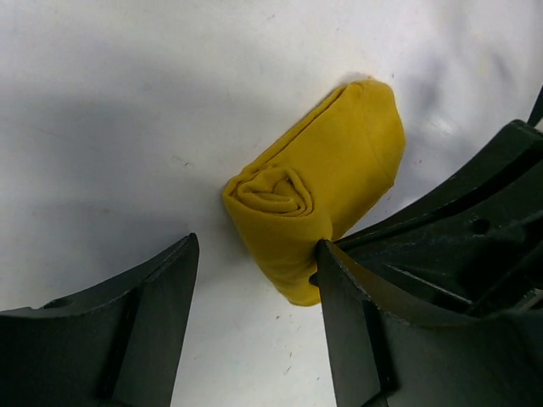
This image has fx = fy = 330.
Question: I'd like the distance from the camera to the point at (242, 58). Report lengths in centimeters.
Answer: 13.7 centimetres.

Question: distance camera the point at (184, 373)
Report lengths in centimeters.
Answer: About 17.8 centimetres from the camera.

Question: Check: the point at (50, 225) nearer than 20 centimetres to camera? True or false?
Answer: true

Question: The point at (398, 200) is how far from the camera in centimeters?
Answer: The point at (398, 200) sits about 25.3 centimetres away.

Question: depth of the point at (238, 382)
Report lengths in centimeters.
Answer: The camera is 20.9 centimetres from the point at (238, 382).

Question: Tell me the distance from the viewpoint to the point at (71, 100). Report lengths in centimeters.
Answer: About 10.6 centimetres from the camera.

